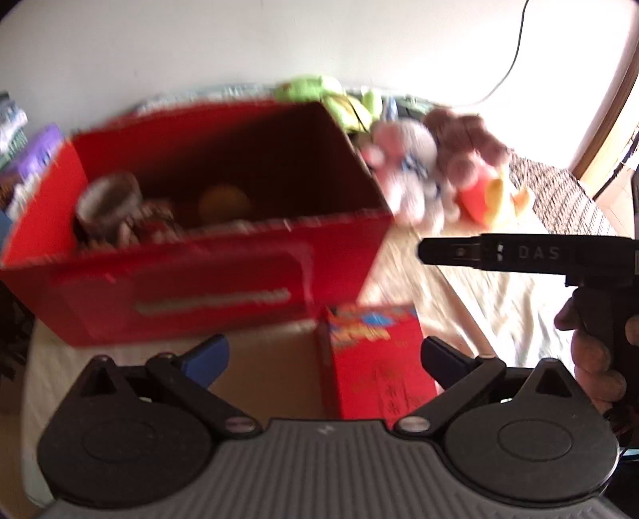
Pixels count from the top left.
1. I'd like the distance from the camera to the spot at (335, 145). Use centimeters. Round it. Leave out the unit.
26
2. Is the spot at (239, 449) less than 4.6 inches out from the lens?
Yes.
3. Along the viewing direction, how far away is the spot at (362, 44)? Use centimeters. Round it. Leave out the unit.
57
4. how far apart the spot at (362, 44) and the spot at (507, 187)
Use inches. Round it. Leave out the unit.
20
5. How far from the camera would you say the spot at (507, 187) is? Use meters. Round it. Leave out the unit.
0.33
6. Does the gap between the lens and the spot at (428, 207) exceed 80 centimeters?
No.
